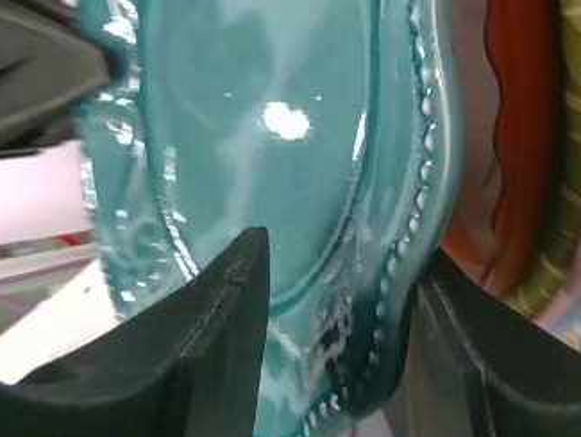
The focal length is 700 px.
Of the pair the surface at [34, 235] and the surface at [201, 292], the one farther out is the surface at [34, 235].
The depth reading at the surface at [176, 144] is 0.239 m.
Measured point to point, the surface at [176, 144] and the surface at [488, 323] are 0.166 m apart.
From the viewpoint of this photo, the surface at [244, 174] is 0.206 m away.
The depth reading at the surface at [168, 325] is 0.094 m.
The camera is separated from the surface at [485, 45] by 0.124 m.
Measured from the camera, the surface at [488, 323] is 0.092 m away.
